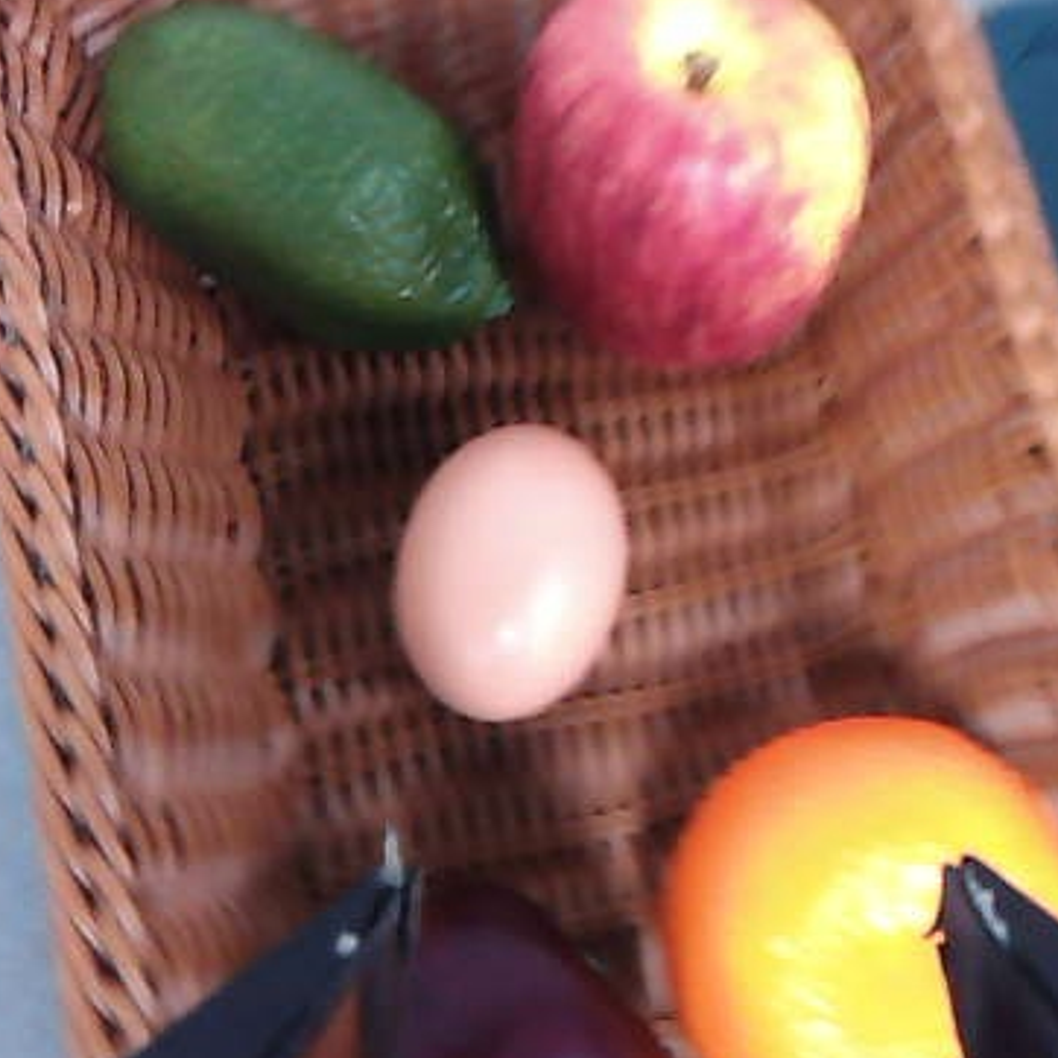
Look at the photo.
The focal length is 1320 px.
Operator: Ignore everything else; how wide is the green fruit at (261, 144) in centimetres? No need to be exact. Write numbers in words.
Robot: Five centimetres
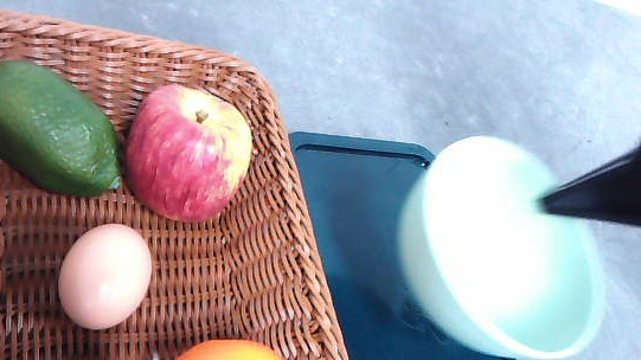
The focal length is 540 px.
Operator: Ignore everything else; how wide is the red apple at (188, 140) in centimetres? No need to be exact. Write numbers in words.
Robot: Seven centimetres
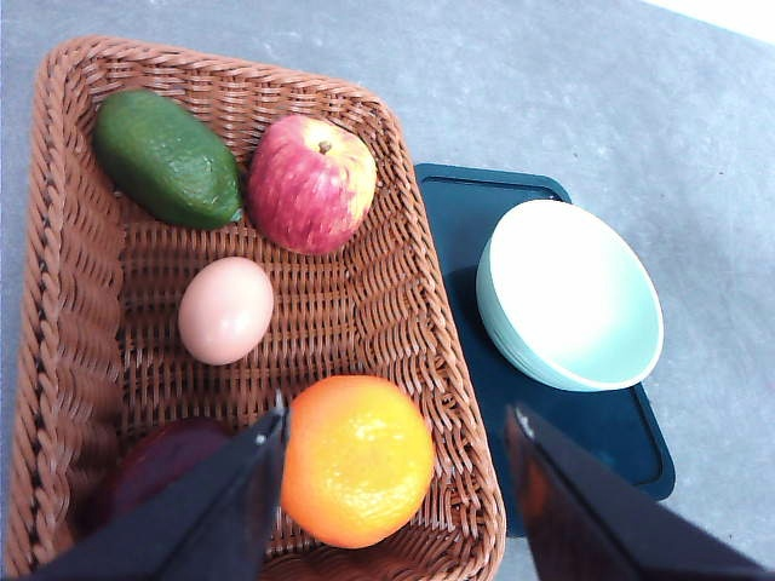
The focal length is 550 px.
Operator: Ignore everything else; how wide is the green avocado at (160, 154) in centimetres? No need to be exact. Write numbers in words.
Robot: Five centimetres
